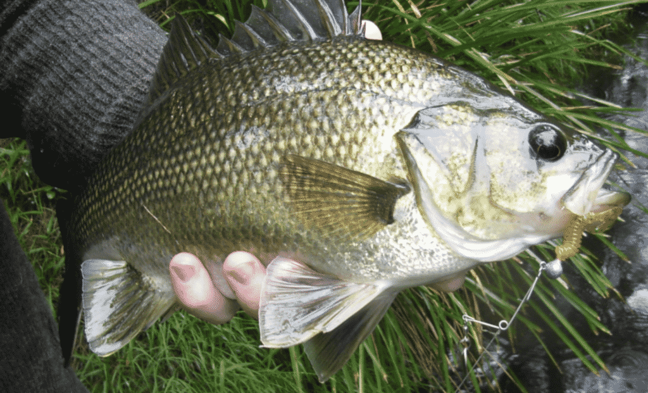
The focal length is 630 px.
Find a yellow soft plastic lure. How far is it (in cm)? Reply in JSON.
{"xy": [586, 226], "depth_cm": 27.8}
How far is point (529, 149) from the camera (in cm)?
27.8
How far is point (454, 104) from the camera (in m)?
0.289
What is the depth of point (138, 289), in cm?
35.0
